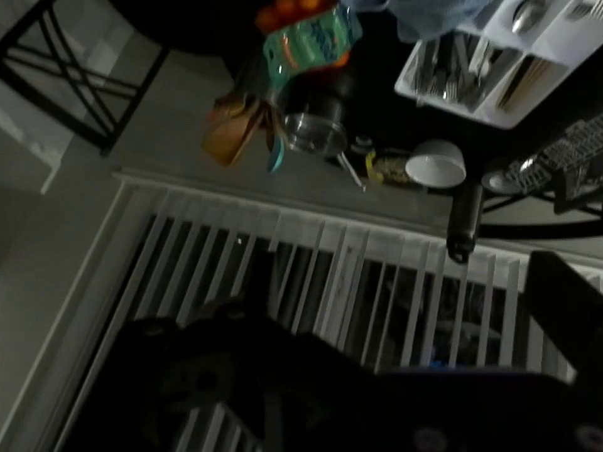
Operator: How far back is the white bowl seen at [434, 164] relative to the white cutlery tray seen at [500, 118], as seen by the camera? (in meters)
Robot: 0.22 meters
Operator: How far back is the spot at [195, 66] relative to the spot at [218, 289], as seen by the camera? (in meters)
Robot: 0.41 meters
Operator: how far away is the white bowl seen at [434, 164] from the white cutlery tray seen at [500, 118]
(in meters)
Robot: 0.24 meters
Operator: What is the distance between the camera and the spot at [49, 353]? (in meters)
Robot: 1.64 meters
